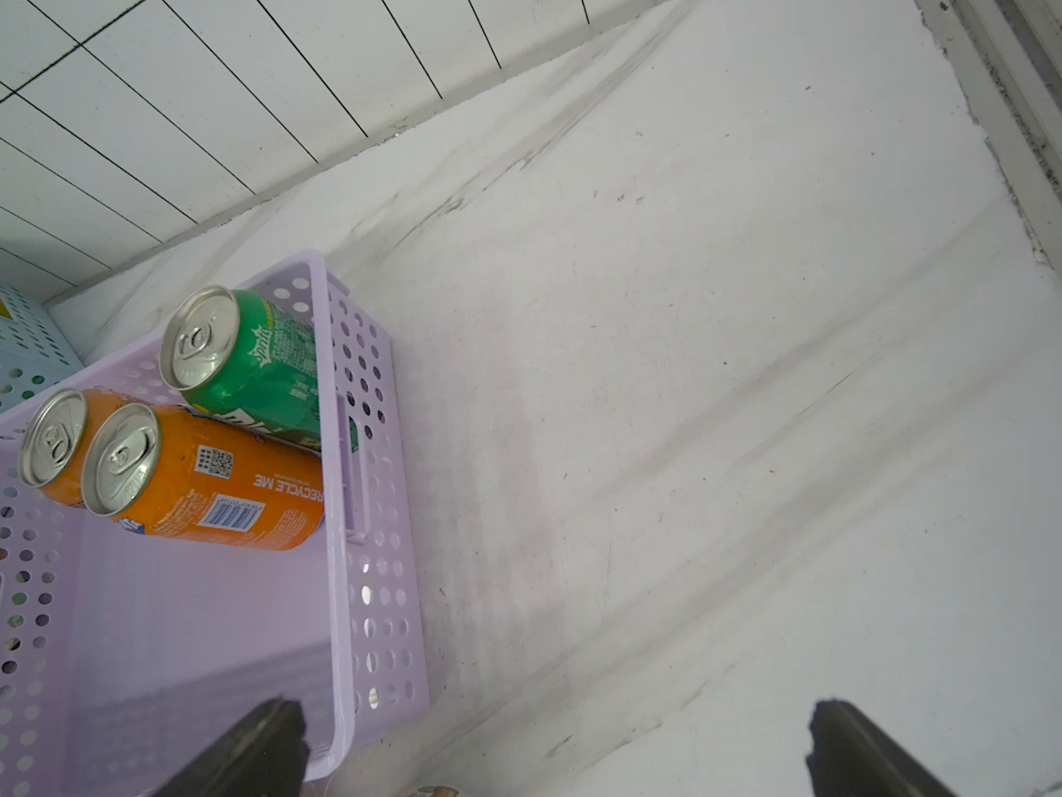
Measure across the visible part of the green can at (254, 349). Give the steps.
Physical size: about 6.3 cm
Edge pixels: (231, 422), (270, 302)
Size in the image = sqrt((270 - 231)^2 + (422 - 302)^2) = 126 px
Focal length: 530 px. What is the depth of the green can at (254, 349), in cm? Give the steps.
Depth = focal length * physical size / size in the image = 530 * 6.3 / 126 = 26.5 cm
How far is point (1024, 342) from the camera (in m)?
0.242
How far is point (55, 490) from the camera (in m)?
0.288
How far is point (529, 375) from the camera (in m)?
0.329
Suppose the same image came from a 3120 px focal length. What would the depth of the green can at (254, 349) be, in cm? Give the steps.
Depth = focal length * physical size / size in the image = 3120 * 6.3 / 126 = 156.0 cm
